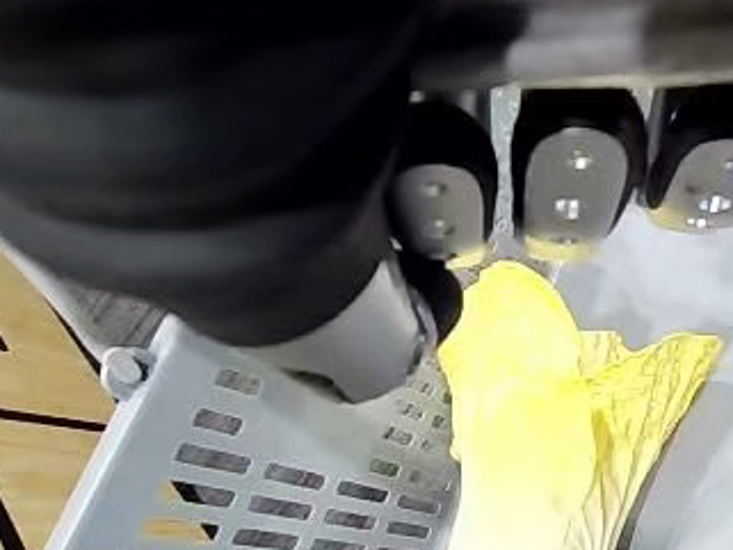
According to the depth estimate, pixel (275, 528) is 12 inches from the camera.
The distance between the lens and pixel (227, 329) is 3 inches.
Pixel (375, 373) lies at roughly 4 inches from the camera.
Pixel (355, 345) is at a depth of 4 inches.
